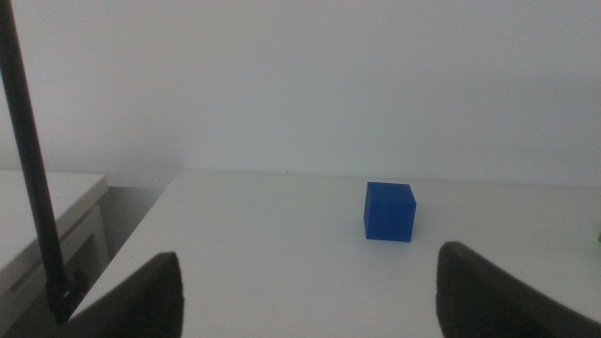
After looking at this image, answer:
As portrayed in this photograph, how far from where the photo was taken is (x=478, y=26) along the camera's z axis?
0.565 m

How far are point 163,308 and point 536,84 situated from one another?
0.625 meters

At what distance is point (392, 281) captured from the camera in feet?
1.417

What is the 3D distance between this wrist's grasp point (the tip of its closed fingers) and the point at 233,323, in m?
0.282

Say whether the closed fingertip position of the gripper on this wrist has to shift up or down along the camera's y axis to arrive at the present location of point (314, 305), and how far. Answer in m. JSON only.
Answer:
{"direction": "down", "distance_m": 0.096}

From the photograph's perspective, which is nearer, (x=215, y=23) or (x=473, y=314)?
(x=473, y=314)

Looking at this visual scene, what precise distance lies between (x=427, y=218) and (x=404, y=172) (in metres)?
0.120

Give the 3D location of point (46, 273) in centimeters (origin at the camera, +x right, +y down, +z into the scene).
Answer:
(-27.6, 11.4, 46.5)

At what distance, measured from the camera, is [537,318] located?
0.077m

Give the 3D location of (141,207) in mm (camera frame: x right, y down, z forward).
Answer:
(-264, 63, 711)

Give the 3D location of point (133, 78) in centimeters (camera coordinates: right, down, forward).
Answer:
(-24.1, -13.1, 61.9)

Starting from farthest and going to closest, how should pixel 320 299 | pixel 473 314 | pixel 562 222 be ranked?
pixel 562 222, pixel 320 299, pixel 473 314

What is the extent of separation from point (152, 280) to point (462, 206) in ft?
1.802

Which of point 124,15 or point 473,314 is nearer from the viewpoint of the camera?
point 473,314

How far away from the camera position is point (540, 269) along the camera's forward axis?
45.6 centimetres

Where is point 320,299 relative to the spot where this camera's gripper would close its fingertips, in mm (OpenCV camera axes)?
(15, 93, 284)

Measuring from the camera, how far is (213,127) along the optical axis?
644 mm

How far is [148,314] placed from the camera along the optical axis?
9.7cm

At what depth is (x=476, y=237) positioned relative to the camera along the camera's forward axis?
0.513 m

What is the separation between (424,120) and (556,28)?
7.95 inches

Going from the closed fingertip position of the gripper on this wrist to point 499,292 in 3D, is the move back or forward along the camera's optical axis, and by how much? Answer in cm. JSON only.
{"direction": "back", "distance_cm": 3.3}

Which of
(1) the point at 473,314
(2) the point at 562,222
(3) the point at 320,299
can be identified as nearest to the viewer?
(1) the point at 473,314

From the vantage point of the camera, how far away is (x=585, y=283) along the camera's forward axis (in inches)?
17.13

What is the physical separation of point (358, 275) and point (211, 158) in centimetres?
32.7

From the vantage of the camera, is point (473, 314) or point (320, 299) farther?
point (320, 299)

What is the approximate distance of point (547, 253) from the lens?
48.2cm

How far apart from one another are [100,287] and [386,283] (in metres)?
0.281
